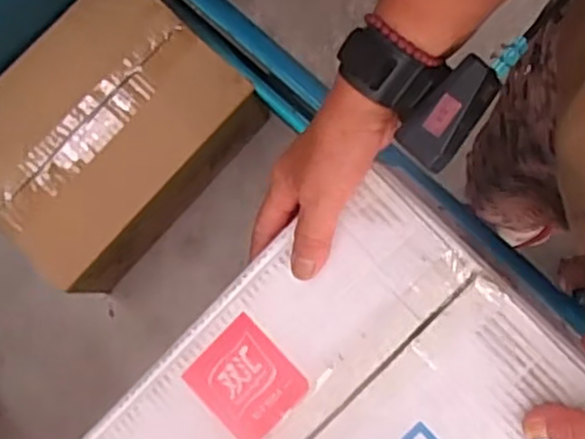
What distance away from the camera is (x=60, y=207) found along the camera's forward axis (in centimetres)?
73.2

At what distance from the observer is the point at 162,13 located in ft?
2.440

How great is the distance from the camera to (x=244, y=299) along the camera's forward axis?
48.7 cm

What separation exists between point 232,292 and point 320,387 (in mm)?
85

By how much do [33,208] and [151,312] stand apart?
0.185 meters

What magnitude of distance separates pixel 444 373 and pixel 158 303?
1.513 ft

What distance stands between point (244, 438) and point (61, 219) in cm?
34.3

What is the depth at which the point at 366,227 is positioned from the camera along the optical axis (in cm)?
46.4

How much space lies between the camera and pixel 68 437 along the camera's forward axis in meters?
0.829

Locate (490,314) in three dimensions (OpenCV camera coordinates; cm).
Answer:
(12.3, 5.8, 44.2)

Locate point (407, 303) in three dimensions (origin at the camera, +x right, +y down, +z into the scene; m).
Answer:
(0.074, 0.052, 0.458)

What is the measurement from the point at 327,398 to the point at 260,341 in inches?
2.22

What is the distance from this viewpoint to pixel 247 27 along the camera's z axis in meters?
0.649

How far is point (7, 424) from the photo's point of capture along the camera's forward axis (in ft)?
2.763

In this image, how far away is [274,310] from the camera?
482 mm

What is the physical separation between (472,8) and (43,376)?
657 millimetres

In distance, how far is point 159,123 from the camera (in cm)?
71.7

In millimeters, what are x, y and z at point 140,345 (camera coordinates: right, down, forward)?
(-167, 138, 839)
